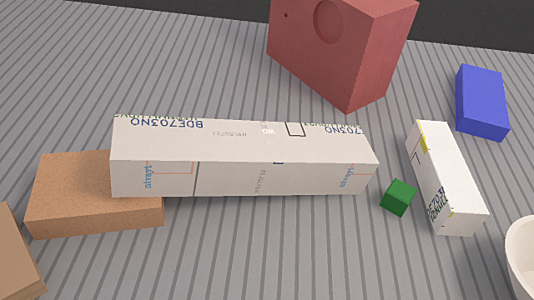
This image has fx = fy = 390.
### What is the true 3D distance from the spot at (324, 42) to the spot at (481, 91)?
around 222 millimeters

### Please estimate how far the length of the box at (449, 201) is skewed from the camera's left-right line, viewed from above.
around 89°

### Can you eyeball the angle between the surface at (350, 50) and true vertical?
around 0°

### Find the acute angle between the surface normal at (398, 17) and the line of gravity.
around 90°

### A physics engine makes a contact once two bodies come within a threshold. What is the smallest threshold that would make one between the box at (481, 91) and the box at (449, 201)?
around 47 millimeters

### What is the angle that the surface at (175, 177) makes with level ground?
around 90°

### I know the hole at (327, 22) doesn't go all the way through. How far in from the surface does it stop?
around 7 millimeters

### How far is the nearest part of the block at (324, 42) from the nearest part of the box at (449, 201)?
around 74 millimeters

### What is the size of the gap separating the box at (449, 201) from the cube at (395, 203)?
around 16 millimeters

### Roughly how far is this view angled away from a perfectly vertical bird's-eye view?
around 45°

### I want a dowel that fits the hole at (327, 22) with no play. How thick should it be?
around 50 millimeters

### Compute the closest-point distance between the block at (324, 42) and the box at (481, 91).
around 92 millimeters

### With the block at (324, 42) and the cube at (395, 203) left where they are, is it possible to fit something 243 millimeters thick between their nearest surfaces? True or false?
false

